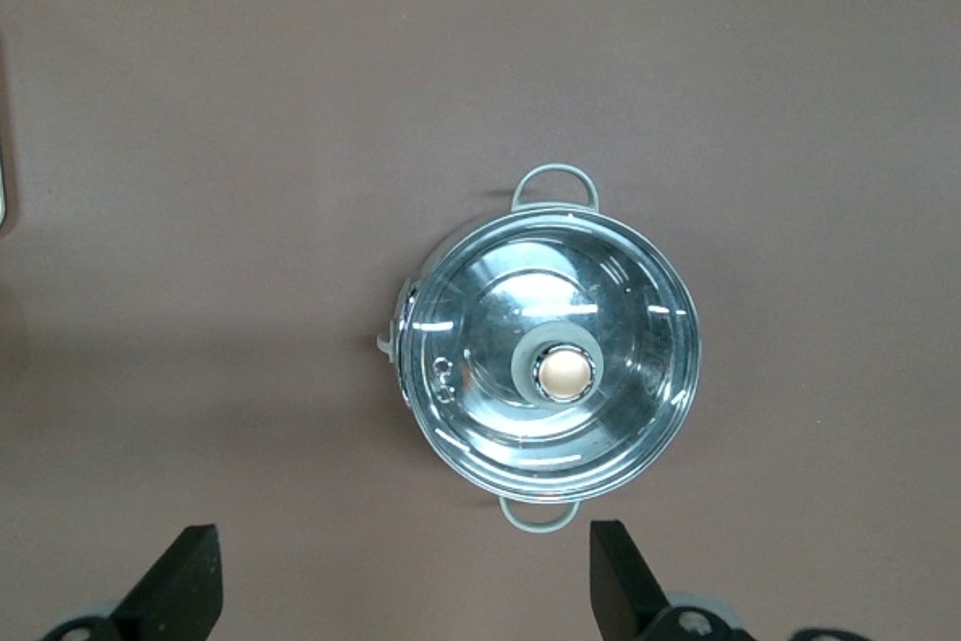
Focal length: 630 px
How far sideways must you move the gripper to be aligned with the pot at (557, 371)?

right: 9.2 centimetres

I need the approach-axis distance from the fingertips to the pot at (557, 371).

28.3 centimetres

